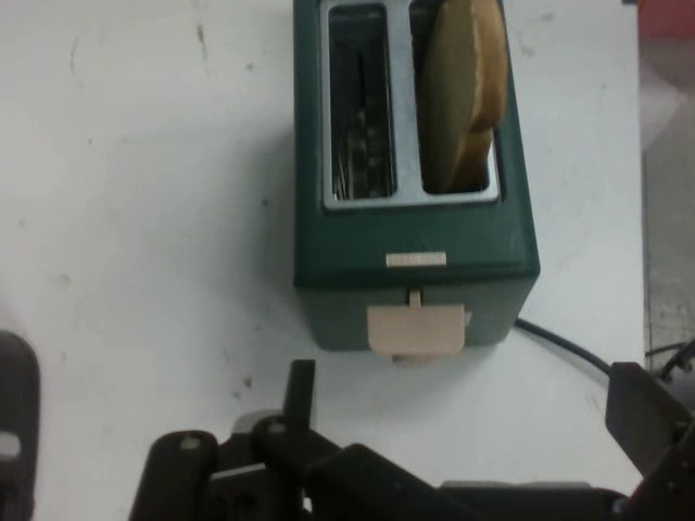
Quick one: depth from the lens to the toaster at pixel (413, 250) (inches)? Its depth is about 13.4 inches.
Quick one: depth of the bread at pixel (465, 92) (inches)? Its depth is about 13.2 inches.
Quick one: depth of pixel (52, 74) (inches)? Its depth is about 23.5 inches.
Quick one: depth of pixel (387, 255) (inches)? Its depth is about 13.4 inches.
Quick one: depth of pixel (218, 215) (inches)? Its depth is about 21.1 inches.
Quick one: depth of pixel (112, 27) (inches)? Its depth is about 24.1 inches.
